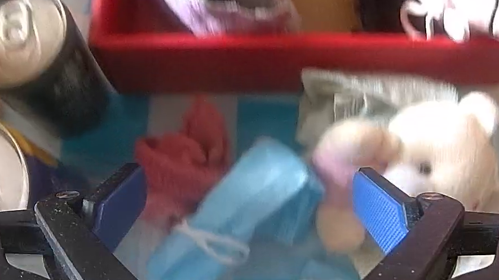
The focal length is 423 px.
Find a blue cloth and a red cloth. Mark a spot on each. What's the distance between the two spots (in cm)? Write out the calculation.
Blue cloth: at (247, 204), depth ≈ 19.3 cm
Red cloth: at (185, 154), depth ≈ 20.4 cm
Gap across the image ≈ 3.7 cm
Depth gap = 20.4 - 19.3 = 1.1 cm
Straight-line distance = √(gap across the image² + depth gap²) = √(3.7² + 1.1²) = 3.9 cm
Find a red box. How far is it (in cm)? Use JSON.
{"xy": [286, 60], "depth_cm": 22.0}
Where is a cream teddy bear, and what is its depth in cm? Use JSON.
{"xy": [433, 147], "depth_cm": 19.6}
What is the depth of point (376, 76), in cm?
23.3
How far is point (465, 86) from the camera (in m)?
0.277
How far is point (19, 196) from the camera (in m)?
0.128
